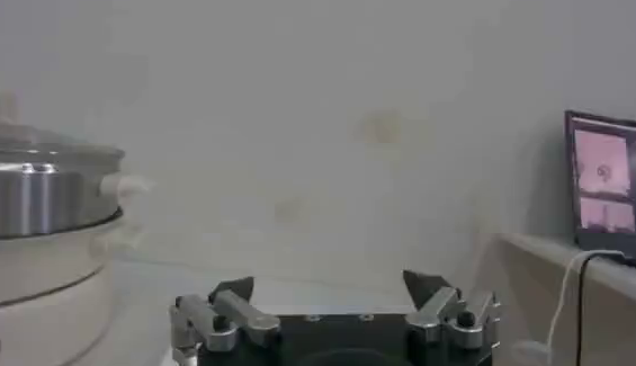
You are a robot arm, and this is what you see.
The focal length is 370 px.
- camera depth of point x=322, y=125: 0.702 m
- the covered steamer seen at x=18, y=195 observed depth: 0.296 m
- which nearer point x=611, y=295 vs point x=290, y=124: point x=611, y=295
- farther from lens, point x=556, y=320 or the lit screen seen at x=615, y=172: the lit screen seen at x=615, y=172
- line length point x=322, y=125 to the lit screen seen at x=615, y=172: 0.553 m
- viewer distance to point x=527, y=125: 0.735 m
